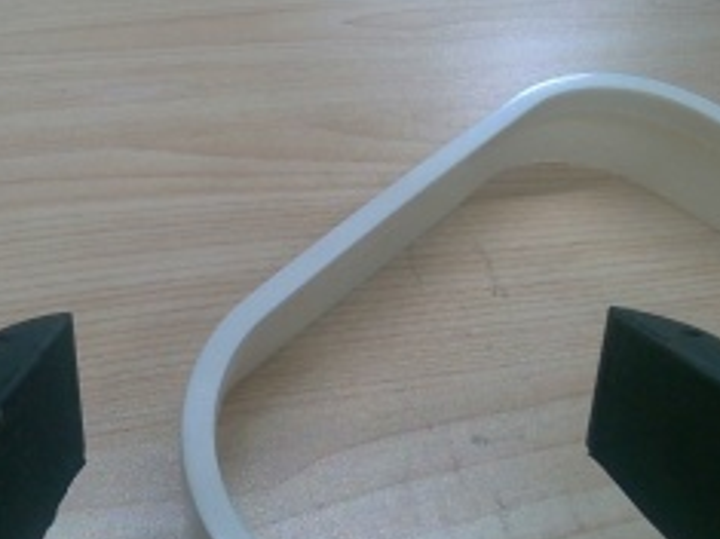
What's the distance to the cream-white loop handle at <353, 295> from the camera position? About 17.9 cm
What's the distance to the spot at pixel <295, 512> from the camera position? About 14.1 cm
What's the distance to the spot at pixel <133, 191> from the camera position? About 19.0 cm
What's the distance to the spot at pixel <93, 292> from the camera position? About 16.7 cm
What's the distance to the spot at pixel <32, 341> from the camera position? About 8.1 cm
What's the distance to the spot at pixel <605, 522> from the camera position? About 15.2 cm
